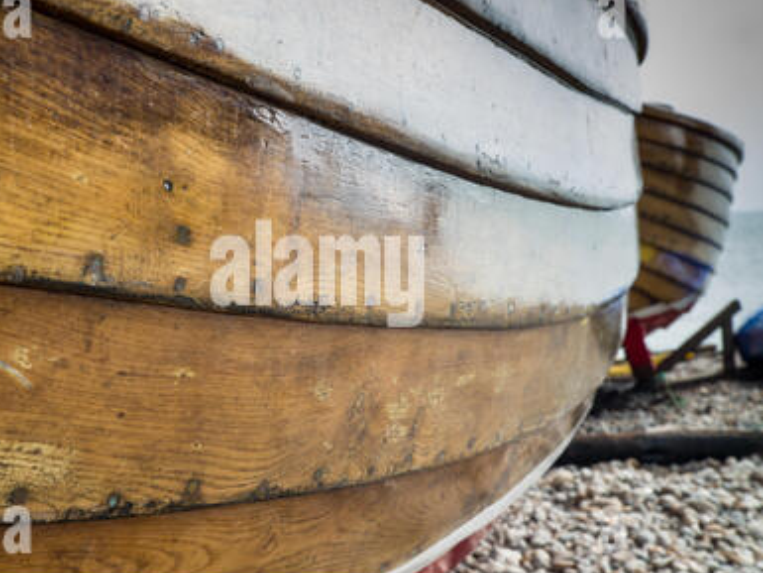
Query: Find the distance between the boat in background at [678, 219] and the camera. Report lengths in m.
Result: Roughly 4.12 m.
